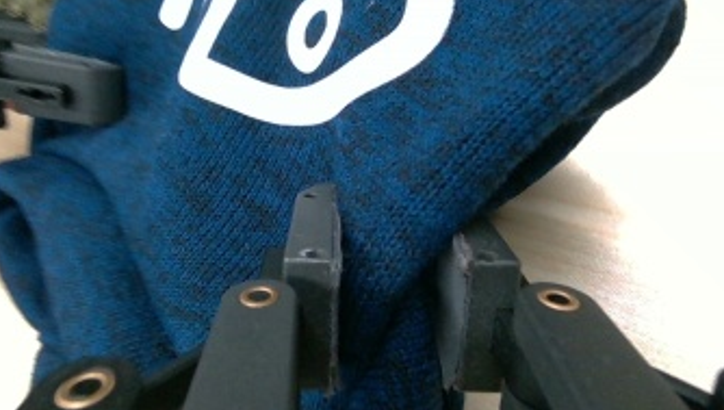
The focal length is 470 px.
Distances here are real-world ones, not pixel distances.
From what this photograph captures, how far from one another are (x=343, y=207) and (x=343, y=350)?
26mm

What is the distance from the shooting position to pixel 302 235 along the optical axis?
76mm

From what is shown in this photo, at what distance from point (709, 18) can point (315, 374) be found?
0.147 metres

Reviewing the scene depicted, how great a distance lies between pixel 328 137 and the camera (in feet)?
0.320

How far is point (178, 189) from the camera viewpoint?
4.85 inches

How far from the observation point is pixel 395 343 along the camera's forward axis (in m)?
0.085

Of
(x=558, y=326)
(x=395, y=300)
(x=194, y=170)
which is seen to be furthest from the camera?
(x=194, y=170)

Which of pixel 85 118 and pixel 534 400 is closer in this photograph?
pixel 534 400

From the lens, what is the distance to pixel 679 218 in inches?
4.81

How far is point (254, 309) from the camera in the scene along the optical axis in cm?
6.3

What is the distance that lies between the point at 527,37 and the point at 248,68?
0.245 ft

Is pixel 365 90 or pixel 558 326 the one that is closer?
pixel 558 326

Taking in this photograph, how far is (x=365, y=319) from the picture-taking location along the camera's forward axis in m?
0.083

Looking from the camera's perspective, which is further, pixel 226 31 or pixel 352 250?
pixel 226 31

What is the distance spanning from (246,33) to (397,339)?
0.088 m

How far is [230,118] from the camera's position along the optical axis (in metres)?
0.120

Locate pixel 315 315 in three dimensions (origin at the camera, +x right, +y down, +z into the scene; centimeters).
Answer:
(-0.7, 1.6, 7.1)

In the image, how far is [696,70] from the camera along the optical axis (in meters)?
0.133

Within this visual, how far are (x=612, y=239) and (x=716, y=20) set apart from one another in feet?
0.233

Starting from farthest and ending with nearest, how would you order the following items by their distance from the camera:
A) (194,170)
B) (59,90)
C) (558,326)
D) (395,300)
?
1. (59,90)
2. (194,170)
3. (395,300)
4. (558,326)

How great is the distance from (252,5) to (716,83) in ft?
0.413

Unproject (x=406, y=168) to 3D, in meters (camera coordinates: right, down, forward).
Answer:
(0.007, -0.006, 0.081)

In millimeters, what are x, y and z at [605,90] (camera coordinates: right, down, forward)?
(37, -18, 74)
